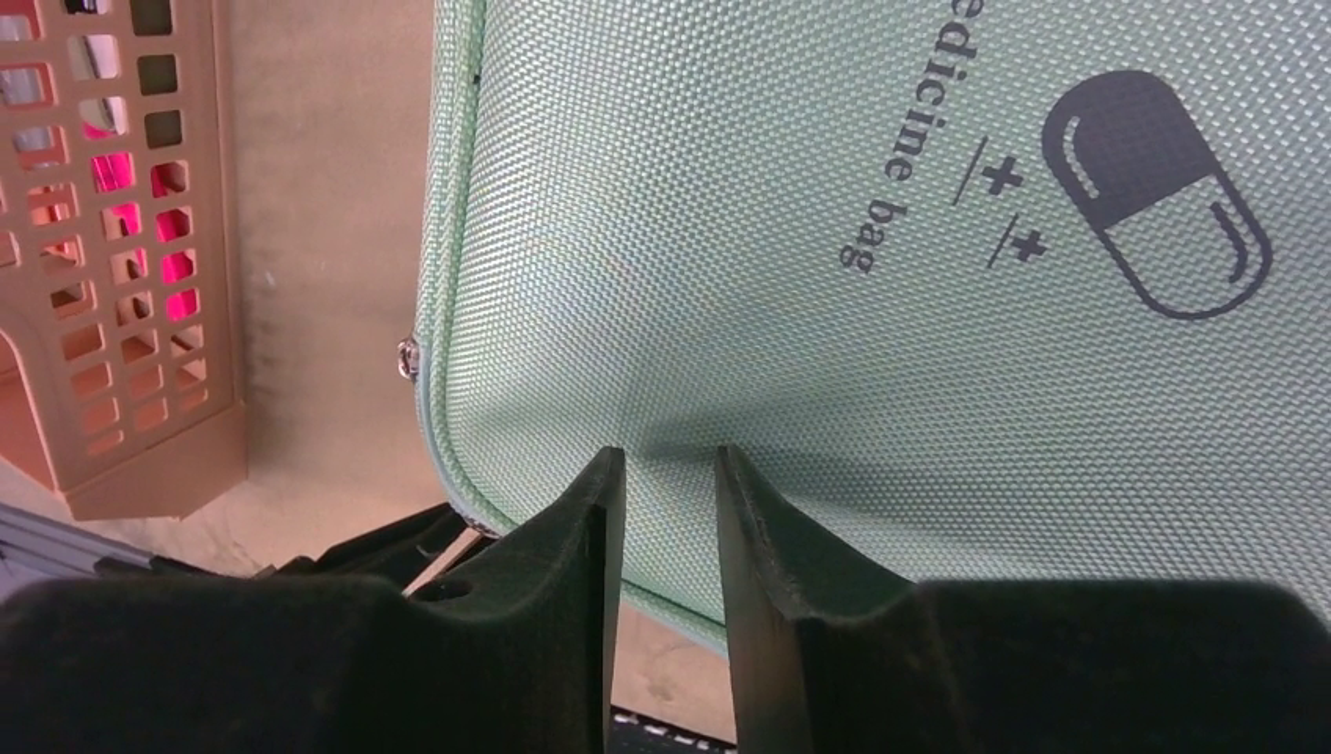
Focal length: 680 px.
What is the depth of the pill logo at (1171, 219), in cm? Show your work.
Real size ≈ 4.0 cm
Edges: (1081, 84), (1231, 308)
Size in the image = sqrt((1231 - 1081)^2 + (308 - 84)^2) = 270 px
Depth = focal length * real size / size in the image = 680 * 4.0 / 270 = 10.1 cm
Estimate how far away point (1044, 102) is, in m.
0.098
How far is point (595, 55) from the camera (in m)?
0.115
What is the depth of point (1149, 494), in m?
0.112
